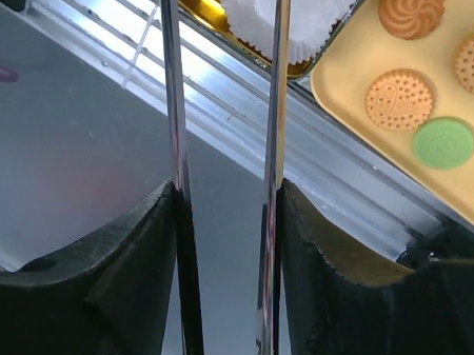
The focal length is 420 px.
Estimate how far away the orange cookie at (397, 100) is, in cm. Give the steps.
Physical size: about 4.7 cm
Endpoints: (366, 100), (433, 100)
Size in pixels = 433 - 366 = 67 px
Distance from the camera = focal length * physical size / size in pixels = 420 * 4.7 / 67 = 29.5 cm
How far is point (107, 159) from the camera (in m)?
0.43
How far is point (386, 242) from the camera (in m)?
0.39
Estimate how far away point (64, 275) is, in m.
0.07
